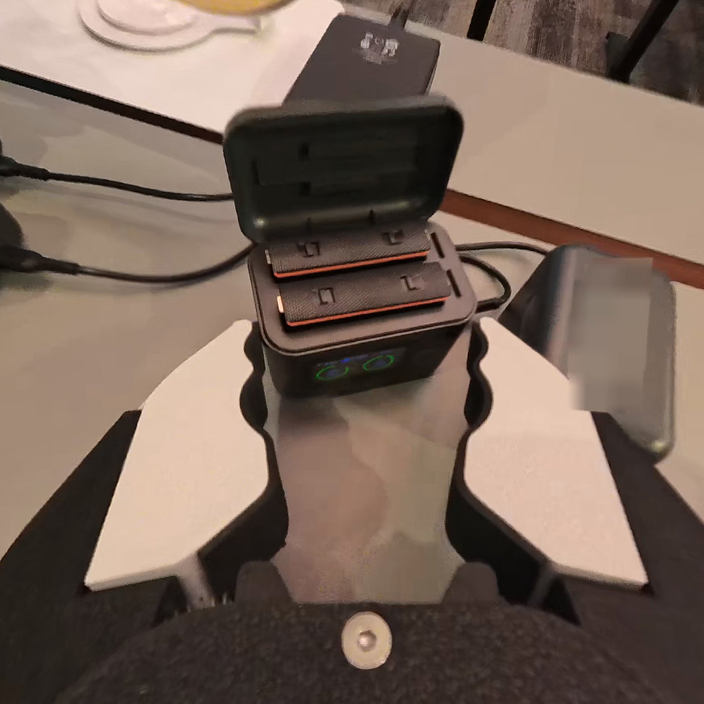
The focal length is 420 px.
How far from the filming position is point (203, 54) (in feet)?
0.864

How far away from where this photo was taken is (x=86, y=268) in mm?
186

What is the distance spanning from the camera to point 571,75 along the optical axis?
29.8cm

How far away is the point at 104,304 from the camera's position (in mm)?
188

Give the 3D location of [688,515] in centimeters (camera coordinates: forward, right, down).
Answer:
(6.6, 5.5, 2.7)

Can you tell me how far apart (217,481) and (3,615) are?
31mm

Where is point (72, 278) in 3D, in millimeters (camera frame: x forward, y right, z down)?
(192, -125, -33)

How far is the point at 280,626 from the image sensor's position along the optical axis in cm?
5.1

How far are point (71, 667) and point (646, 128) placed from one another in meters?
0.381

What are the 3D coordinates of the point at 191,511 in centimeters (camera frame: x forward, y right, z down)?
(7.0, -2.6, 2.6)

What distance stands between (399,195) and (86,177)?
0.555ft

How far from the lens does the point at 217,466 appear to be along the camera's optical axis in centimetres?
7.8

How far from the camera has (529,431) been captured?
8.2cm

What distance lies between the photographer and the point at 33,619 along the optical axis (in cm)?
5.7

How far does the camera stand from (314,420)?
173 millimetres
